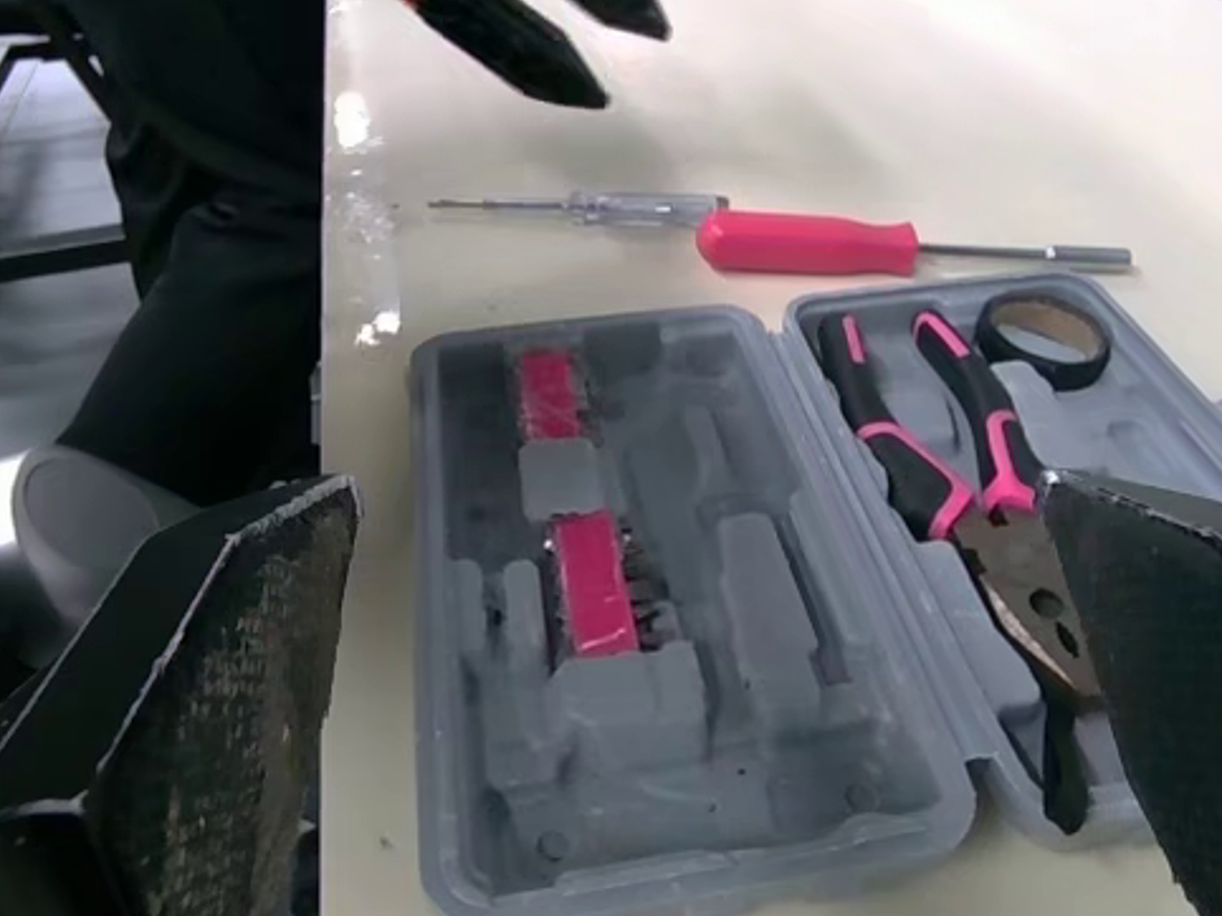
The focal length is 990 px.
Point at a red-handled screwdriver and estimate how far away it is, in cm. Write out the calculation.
Location: (742, 241)
Endpoints: (696, 238), (1128, 265)
Span in pixels = √((1128 − 696)² + (265 − 238)²) = 433 px
Real span ≈ 16.7 cm
Depth = focal length × real span ÷ span in pixels = 990 × 16.7 ÷ 433 = 38.2 cm
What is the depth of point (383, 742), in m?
0.240
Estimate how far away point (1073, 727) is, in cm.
22.8
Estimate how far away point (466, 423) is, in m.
0.312
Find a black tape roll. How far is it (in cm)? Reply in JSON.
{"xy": [1036, 330], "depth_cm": 33.6}
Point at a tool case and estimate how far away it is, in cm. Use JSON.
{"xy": [815, 724], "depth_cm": 23.2}
